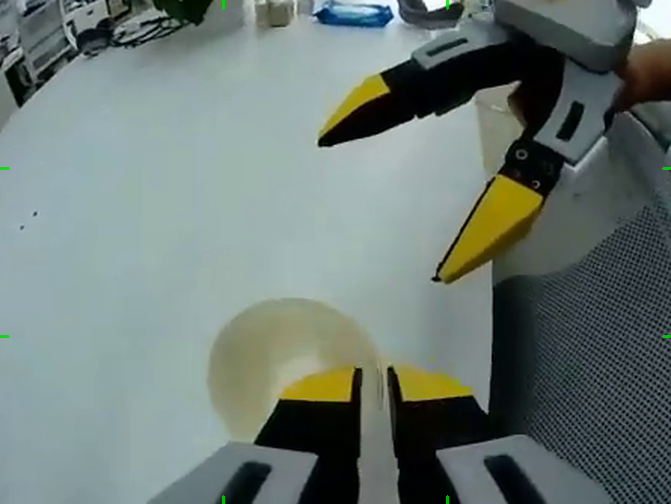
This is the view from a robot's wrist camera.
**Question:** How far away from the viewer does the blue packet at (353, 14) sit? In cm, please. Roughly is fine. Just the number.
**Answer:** 57

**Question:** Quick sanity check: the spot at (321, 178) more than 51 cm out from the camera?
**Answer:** No.

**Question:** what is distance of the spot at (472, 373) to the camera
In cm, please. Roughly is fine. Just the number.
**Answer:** 23

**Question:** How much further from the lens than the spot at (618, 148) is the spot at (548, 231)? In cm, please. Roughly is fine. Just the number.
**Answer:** 9

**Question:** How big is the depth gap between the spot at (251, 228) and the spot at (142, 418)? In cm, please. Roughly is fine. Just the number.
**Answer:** 10

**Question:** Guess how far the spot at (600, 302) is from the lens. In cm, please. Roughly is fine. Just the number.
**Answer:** 20

